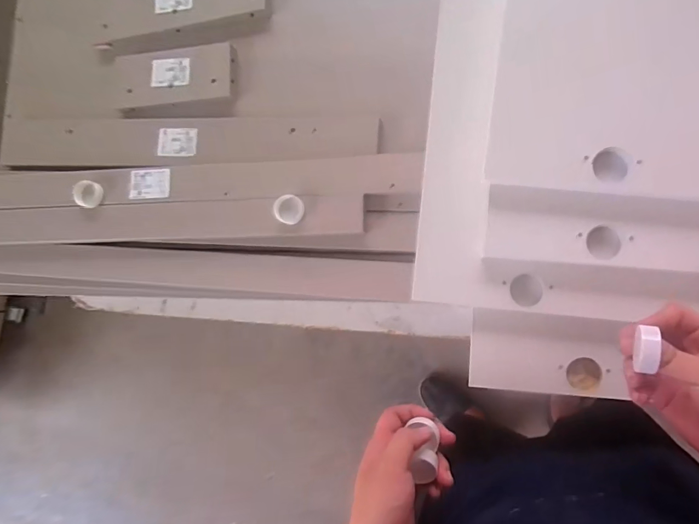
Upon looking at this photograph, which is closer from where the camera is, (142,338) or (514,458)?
(514,458)

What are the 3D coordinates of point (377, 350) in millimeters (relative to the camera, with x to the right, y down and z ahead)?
(92, 269, 1322)

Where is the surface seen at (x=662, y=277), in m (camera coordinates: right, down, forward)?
(0.322, 0.016, 0.405)

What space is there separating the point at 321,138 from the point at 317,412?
97.9cm

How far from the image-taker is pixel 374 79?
60.3 centimetres

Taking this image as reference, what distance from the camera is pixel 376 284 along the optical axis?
0.599m

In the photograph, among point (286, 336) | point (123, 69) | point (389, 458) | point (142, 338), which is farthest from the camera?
point (142, 338)

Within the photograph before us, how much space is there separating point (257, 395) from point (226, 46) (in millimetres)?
982

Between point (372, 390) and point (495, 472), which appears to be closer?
point (495, 472)

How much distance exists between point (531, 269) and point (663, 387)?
16.0cm

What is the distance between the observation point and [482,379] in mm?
451

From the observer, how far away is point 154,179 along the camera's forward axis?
25.58 inches

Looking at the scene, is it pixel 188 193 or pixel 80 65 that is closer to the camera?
pixel 188 193

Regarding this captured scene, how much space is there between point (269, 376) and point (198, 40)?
941mm

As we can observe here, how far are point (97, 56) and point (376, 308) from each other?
0.569 meters

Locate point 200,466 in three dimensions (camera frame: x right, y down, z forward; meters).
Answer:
(-0.426, 0.602, 1.347)

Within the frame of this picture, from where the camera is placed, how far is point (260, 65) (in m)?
0.649

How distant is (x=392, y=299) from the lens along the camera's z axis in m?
0.599

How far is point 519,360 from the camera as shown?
44.9cm

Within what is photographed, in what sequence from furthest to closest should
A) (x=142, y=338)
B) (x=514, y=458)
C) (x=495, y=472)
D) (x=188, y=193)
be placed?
(x=142, y=338)
(x=188, y=193)
(x=514, y=458)
(x=495, y=472)

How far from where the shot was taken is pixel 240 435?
134.4cm

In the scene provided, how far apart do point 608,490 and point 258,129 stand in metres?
0.586

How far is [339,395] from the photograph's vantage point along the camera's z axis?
135.0cm
